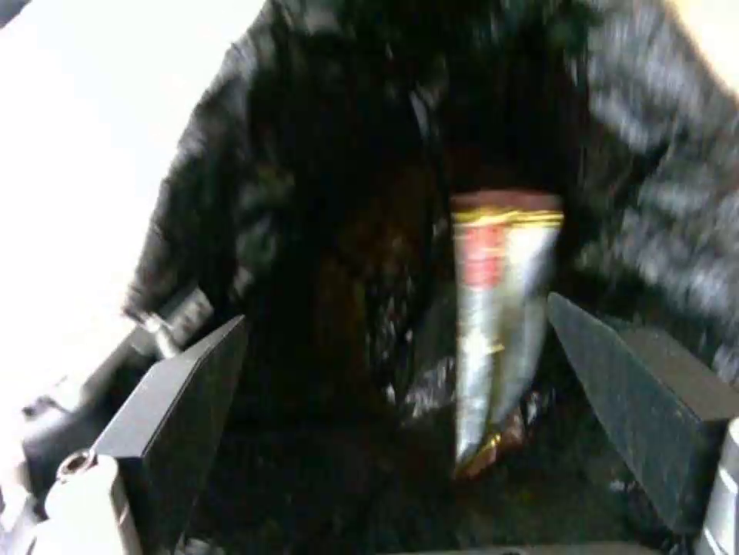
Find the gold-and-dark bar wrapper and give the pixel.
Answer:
[496, 308]

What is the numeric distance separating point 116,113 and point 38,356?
0.737 ft

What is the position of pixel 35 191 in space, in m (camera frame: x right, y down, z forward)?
(-0.374, -0.068, 0.422)

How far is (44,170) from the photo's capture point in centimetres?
42.4

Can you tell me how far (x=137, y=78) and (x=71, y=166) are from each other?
10.8 centimetres

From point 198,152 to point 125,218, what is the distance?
33.0cm

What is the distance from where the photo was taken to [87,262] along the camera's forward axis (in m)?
0.444

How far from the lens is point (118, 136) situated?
45.2cm

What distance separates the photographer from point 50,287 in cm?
42.7

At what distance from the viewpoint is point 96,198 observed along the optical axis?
17.54 inches

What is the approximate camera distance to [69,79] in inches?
17.01

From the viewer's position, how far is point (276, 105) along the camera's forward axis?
0.760 ft

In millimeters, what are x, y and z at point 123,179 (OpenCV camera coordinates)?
(-298, -85, 457)

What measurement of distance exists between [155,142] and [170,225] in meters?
0.325

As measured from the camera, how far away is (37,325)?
1.385 feet
